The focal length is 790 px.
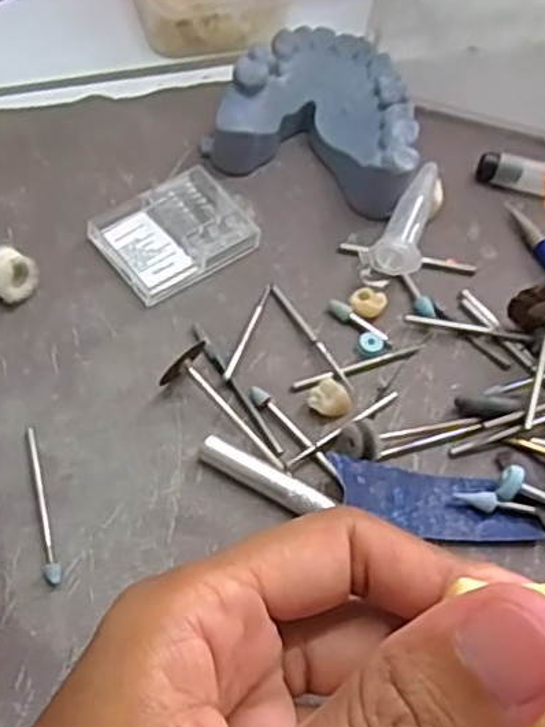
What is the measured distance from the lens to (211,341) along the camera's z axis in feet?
0.788

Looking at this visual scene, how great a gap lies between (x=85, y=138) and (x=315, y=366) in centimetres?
11.5

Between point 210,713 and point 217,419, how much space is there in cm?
10.8

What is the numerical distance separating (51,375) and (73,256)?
44 millimetres

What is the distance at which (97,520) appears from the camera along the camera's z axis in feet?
0.666

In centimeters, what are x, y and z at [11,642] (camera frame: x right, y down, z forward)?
(-6.4, 6.9, 18.0)

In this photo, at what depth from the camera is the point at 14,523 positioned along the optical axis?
0.649ft

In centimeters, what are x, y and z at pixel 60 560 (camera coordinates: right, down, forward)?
(-5.4, 5.1, 19.4)

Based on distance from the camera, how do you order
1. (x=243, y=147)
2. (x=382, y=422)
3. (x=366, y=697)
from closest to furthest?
(x=366, y=697), (x=382, y=422), (x=243, y=147)

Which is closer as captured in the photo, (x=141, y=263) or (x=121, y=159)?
(x=141, y=263)

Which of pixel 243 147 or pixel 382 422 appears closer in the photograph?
pixel 382 422

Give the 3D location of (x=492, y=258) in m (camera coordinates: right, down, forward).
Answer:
(0.070, -0.032, 0.280)

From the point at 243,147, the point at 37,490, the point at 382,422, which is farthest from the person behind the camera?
the point at 243,147

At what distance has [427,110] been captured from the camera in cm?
31.8

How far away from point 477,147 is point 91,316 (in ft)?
0.504

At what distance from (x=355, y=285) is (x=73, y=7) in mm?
160

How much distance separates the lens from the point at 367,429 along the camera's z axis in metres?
0.220

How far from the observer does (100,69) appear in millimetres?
306

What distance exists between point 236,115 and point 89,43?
3.12 inches

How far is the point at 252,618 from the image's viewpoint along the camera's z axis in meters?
0.144

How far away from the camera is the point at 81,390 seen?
0.738 feet

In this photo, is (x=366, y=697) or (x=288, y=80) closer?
(x=366, y=697)

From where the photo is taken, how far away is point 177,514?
209 millimetres
